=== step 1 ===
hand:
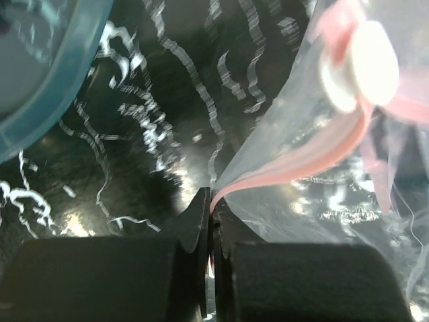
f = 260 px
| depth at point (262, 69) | 23 centimetres |
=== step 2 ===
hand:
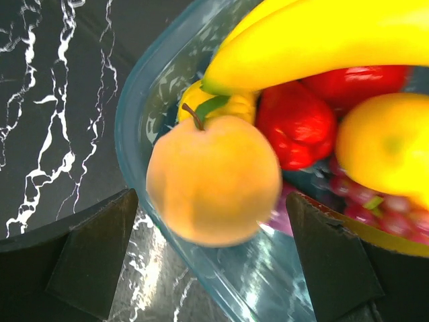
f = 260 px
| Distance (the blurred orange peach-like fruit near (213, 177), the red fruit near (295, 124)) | 8 centimetres |
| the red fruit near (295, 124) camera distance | 17 centimetres |
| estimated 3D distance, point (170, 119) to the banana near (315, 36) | 16 centimetres |
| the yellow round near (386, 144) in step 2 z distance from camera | 14 centimetres |
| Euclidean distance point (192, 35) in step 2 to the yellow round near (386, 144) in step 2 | 15 centimetres |
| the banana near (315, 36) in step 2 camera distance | 12 centimetres |
